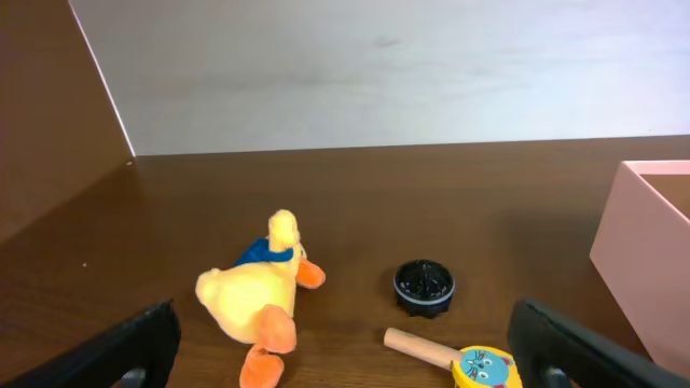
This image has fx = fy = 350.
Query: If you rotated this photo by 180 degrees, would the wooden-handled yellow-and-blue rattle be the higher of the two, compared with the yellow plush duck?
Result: Yes.
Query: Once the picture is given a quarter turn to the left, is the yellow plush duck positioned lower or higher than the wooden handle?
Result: Lower.
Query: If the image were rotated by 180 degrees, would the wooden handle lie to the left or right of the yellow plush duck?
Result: Left.
